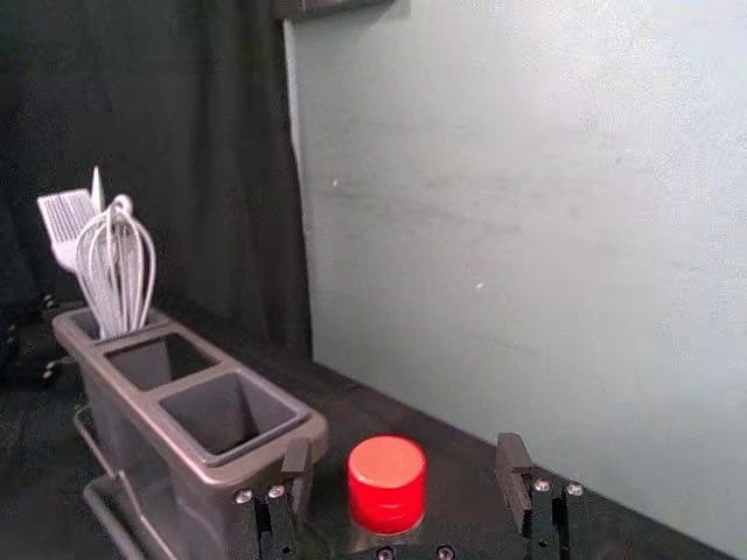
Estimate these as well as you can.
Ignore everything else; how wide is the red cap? About 2.9 cm, judging by the image.
